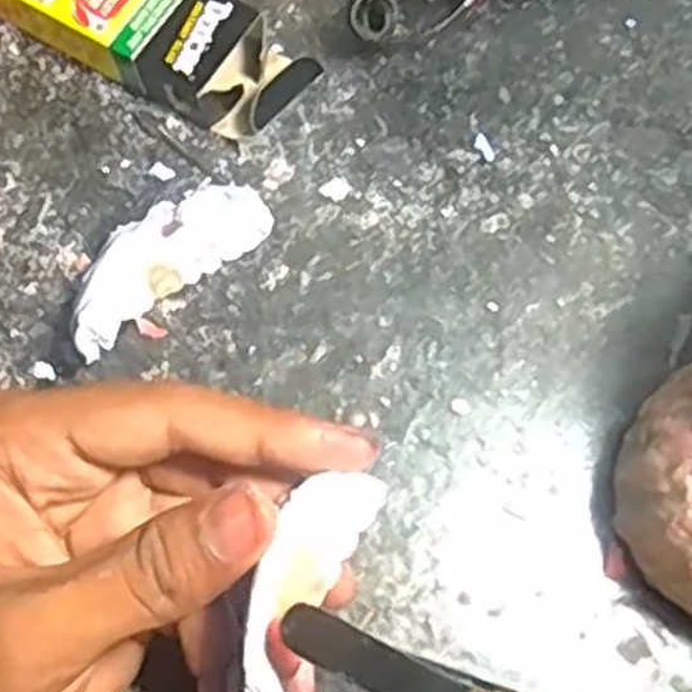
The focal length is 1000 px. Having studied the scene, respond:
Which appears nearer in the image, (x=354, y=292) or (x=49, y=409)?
(x=49, y=409)

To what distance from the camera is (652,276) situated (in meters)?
0.322

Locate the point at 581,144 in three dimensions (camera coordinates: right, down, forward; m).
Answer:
(0.080, -0.069, 0.336)

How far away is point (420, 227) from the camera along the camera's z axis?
1.073 feet

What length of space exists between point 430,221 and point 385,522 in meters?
0.099

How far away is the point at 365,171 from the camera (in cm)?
33.4

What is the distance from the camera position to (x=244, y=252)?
0.319 m

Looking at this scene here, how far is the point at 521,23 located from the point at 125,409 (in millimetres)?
209

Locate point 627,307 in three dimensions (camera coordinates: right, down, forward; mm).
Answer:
(89, -12, 318)

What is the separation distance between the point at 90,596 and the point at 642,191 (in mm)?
217

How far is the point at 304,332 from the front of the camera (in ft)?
1.039

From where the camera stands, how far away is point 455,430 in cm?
30.6

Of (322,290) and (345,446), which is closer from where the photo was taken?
(345,446)

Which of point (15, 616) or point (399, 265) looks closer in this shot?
point (15, 616)

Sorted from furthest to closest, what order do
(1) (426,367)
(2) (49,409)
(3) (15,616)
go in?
(1) (426,367), (2) (49,409), (3) (15,616)

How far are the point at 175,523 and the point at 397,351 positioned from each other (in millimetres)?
107

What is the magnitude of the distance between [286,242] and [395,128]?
0.057 m

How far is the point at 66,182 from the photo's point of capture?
1.090 ft

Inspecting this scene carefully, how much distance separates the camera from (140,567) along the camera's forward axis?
8.95 inches

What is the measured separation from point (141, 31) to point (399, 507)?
0.574 ft

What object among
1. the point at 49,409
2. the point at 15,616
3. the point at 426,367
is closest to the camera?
the point at 15,616

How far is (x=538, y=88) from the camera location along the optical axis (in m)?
0.344

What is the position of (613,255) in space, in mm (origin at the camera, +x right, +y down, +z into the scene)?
(87, -29, 324)
